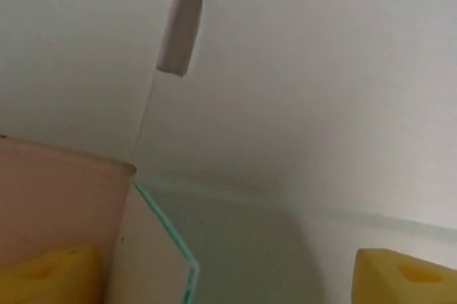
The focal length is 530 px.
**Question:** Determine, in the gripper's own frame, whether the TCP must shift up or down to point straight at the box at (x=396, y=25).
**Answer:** Up

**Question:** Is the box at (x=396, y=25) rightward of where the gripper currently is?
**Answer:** Yes

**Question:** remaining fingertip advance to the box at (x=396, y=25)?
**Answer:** 1.3 in

